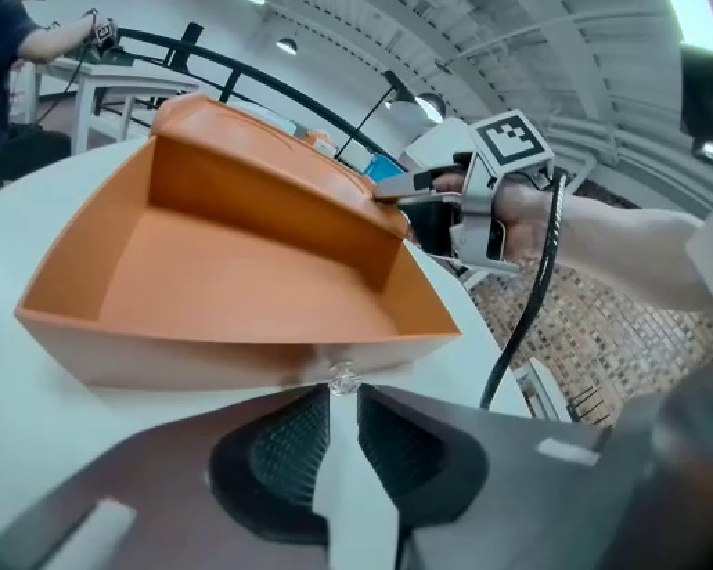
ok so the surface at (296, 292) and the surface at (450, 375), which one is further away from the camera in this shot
The surface at (450, 375)

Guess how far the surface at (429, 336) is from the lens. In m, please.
0.13 m

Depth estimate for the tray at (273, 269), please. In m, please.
0.15 m

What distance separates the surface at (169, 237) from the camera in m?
0.11 m

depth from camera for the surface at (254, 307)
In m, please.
0.12 m

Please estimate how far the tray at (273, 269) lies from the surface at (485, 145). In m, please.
0.22 m

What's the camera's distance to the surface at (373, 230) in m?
0.21 m

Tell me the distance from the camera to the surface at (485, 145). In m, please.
0.15 m

